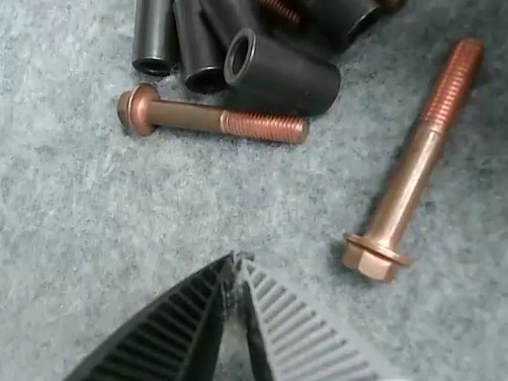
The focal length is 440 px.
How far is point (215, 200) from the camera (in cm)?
16.3
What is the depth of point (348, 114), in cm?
14.6
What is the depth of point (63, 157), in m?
0.200
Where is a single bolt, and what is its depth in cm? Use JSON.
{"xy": [415, 163], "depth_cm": 12.7}
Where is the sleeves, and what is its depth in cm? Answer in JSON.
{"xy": [282, 69], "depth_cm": 13.5}
